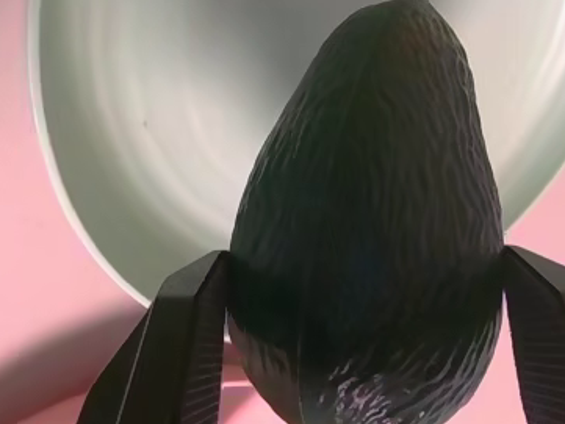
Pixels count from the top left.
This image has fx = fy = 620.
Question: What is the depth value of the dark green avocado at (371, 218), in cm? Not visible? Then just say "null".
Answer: Estimated at 10.2 centimeters.

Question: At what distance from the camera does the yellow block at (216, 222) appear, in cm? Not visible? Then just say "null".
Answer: null

